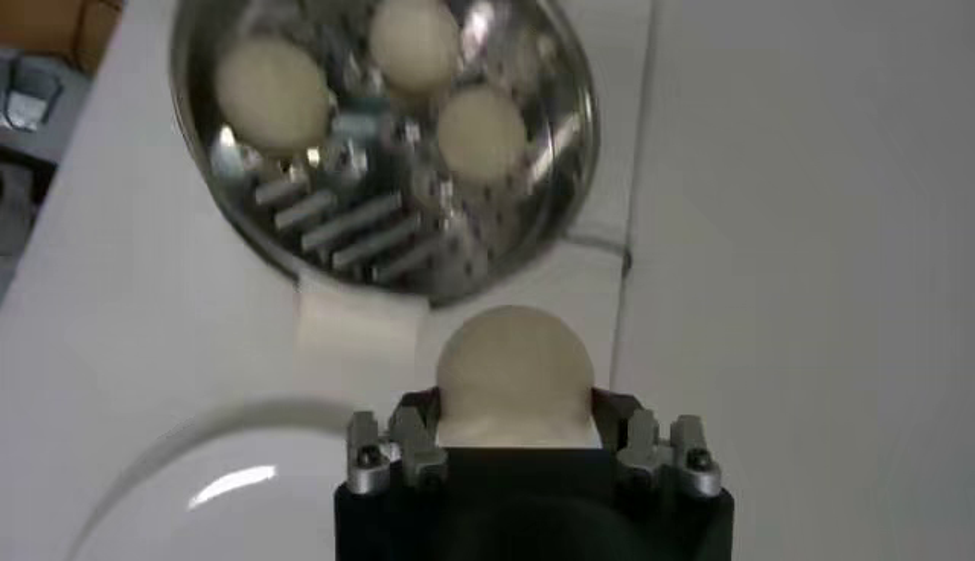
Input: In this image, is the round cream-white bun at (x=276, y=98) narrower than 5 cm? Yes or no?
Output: no
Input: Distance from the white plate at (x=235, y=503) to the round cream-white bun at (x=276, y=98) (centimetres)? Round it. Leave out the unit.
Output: 35
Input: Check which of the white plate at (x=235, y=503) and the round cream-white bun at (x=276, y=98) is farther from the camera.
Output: white plate
